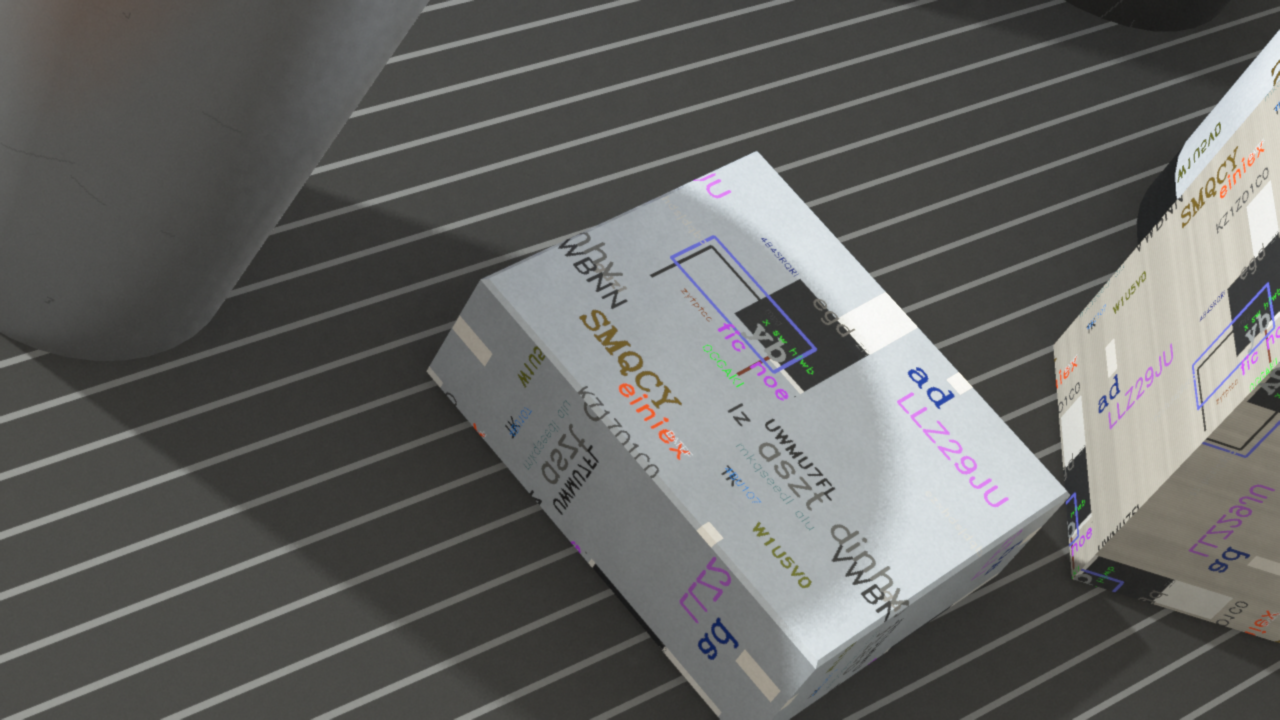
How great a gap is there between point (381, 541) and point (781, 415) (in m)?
0.07

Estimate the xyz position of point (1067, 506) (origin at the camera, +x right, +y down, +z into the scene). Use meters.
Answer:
(0.078, 0.027, 0.500)

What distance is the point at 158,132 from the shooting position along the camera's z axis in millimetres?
382

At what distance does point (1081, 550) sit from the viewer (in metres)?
0.49

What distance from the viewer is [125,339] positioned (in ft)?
1.40

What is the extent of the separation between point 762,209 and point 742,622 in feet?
0.28

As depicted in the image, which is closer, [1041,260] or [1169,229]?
[1169,229]

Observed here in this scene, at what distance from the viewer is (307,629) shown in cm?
41.6

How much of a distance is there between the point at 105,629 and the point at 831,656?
4.33 inches

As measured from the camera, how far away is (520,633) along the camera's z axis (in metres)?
0.43

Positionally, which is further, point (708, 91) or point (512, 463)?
point (708, 91)

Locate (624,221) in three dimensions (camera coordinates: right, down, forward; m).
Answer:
(-0.003, -0.023, 0.460)

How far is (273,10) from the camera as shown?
1.187 ft

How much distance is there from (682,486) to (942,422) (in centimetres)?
5.6

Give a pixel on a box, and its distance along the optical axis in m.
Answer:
(744,437), 0.441 m

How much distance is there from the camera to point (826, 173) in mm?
531

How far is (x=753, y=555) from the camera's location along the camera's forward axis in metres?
0.43

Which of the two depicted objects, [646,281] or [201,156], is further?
[646,281]
